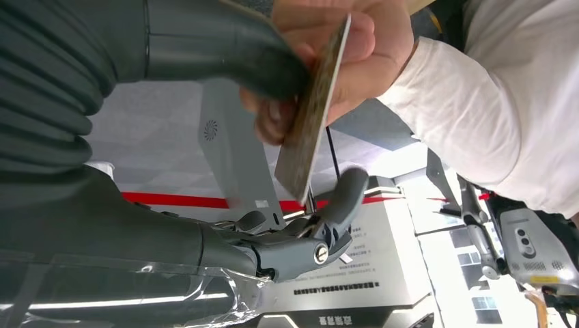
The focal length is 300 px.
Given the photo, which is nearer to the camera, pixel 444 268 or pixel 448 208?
pixel 448 208

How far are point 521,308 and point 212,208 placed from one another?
534.1 cm

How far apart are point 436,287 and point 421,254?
592mm

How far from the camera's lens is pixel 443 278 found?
5107mm

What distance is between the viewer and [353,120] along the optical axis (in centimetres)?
283.6

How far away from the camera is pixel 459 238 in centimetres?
508.3

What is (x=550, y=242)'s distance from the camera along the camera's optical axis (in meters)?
1.235

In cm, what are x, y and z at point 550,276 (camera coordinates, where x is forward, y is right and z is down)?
(124.2, 111.7, 46.4)

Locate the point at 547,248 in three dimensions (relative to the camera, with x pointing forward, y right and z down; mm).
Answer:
(1245, 1109, 346)

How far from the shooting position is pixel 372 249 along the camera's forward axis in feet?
17.625

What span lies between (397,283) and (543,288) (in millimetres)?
4047

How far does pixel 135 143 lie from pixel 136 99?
630 millimetres

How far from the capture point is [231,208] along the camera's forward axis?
111.7 centimetres

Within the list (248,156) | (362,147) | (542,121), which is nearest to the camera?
(542,121)

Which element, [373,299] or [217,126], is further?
[373,299]

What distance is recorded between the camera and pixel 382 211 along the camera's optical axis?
5.325 meters

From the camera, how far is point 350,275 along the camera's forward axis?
558.6 cm
